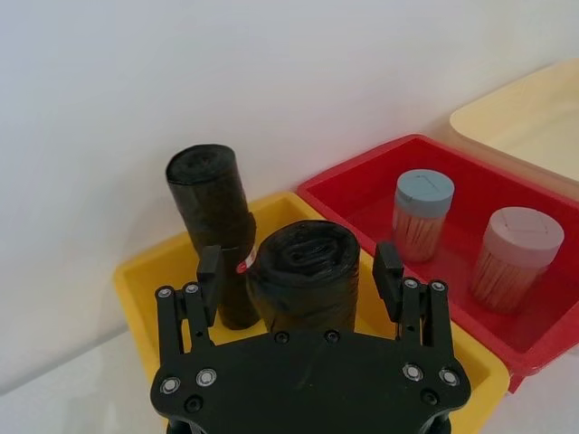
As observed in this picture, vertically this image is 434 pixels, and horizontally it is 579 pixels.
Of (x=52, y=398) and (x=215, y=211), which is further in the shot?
(x=52, y=398)

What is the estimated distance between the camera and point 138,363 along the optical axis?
311mm

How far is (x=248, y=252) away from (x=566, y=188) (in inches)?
11.76

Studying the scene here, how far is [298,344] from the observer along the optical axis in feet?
0.370

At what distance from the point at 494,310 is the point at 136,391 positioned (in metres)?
0.314

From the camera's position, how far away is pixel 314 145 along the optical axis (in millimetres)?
360

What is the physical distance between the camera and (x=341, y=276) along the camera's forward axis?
0.500 ft

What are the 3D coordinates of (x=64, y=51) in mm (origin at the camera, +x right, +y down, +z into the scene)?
(-135, -101, 212)

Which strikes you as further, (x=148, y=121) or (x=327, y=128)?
(x=327, y=128)

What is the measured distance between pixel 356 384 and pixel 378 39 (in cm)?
33.7

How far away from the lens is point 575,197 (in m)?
0.321

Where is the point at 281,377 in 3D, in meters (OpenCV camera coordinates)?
(-0.002, 0.046, 0.103)

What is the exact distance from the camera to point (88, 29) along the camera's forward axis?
0.212 meters

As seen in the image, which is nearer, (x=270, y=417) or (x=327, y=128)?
(x=270, y=417)

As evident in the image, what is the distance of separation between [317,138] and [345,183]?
0.064 metres

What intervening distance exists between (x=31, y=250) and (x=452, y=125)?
1.456 ft

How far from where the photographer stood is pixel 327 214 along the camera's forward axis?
33.4 cm

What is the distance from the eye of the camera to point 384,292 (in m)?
0.159

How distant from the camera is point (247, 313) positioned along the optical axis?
0.967 ft

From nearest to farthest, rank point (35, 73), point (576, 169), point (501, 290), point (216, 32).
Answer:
point (35, 73) < point (216, 32) < point (501, 290) < point (576, 169)

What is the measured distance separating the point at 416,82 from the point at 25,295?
1.420 feet

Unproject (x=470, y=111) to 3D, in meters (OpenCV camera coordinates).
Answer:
(0.240, -0.140, 0.464)

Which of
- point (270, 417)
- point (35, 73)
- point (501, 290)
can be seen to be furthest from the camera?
point (501, 290)
